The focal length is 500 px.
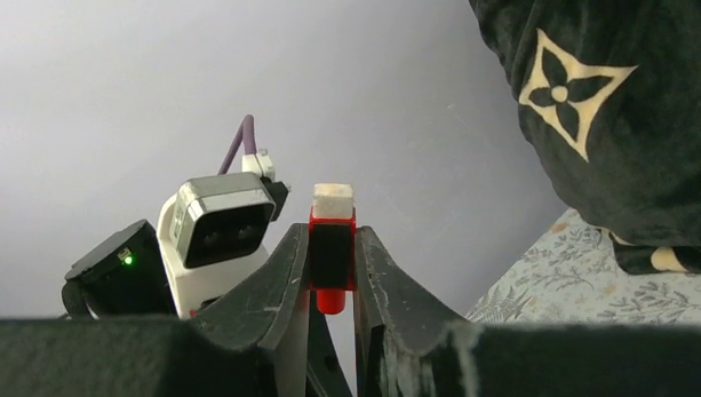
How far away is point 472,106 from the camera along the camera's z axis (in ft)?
2.987

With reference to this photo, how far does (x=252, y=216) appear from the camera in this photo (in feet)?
0.772

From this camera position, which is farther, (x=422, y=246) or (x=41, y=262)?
(x=422, y=246)

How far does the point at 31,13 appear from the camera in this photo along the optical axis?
72.4 cm

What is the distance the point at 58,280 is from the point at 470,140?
0.715 m

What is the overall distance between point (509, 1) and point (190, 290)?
508mm

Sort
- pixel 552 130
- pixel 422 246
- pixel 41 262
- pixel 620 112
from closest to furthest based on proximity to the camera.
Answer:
pixel 620 112 < pixel 552 130 < pixel 41 262 < pixel 422 246

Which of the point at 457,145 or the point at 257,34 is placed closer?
the point at 257,34

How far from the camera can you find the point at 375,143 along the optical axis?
85.9 cm

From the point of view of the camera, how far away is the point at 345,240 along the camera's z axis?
0.450 feet

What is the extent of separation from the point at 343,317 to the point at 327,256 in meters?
0.709

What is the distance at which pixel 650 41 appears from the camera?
485 mm

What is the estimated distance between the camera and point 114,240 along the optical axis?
0.288m

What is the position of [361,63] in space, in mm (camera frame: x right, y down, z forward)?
(19, -237, 860)

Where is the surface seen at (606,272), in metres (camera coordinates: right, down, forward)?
(0.339, 0.098, 0.668)

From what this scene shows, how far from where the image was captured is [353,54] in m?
0.856

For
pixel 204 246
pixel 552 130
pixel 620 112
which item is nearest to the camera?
pixel 204 246

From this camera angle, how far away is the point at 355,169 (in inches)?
33.39

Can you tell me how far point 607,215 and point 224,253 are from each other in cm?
51.1

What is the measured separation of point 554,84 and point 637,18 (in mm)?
103

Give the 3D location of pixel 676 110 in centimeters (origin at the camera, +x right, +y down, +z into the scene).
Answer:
(32.3, -8.8, 49.3)

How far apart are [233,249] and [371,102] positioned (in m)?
0.651

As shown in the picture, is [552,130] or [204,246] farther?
[552,130]
